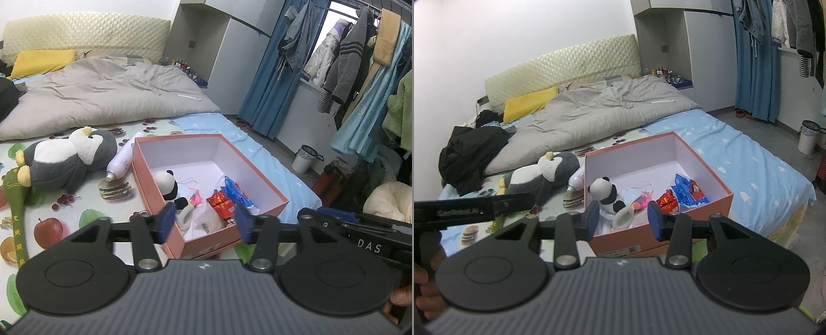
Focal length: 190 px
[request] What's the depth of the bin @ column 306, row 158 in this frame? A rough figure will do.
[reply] 78 inches
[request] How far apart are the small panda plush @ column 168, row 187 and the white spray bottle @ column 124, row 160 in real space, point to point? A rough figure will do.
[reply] 7 inches
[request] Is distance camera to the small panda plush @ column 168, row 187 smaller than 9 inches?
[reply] no
